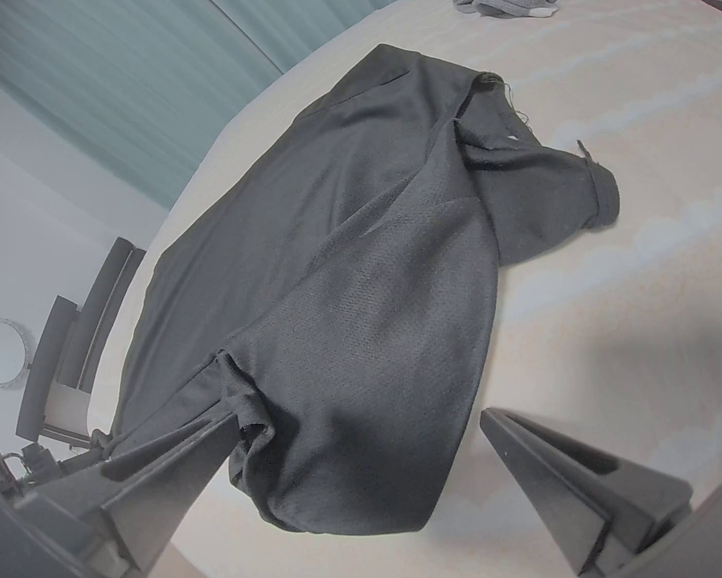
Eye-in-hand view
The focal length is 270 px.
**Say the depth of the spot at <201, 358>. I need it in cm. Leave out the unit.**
20.5

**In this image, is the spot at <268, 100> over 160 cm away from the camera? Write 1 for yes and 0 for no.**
0

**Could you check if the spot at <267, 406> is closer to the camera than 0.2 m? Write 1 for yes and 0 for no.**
1

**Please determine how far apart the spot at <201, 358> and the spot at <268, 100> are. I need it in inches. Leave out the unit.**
33.5

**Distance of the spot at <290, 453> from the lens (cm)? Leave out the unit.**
11.2

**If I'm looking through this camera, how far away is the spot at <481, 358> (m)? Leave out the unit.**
0.097

